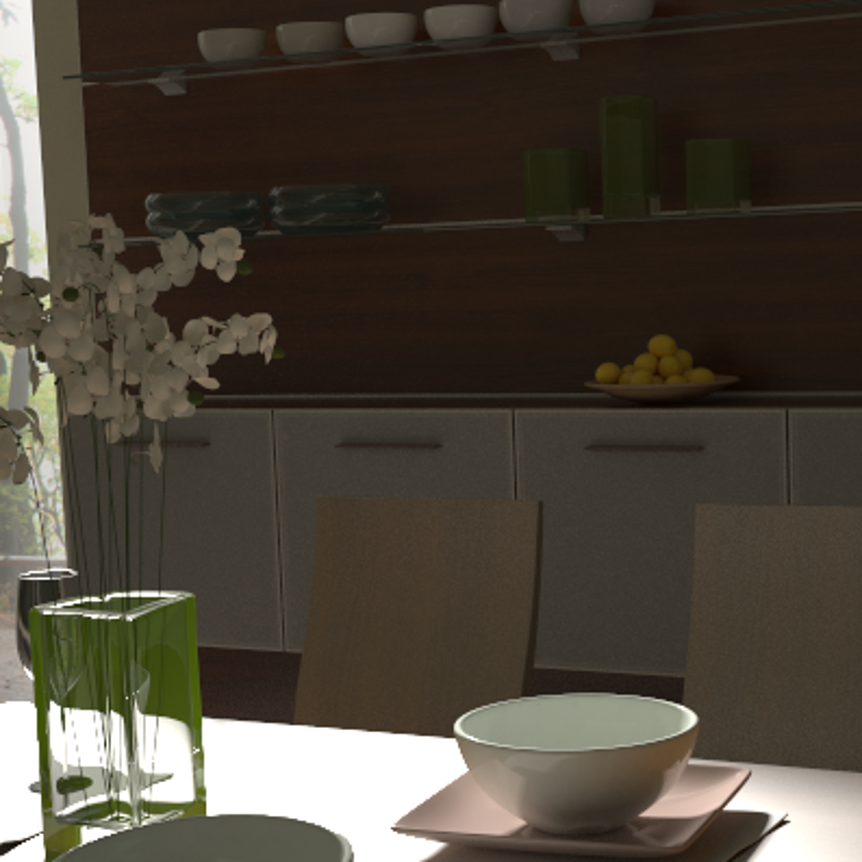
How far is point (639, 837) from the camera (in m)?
1.828
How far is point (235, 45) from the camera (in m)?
4.551
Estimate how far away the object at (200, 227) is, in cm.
466.6
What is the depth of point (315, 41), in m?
4.481
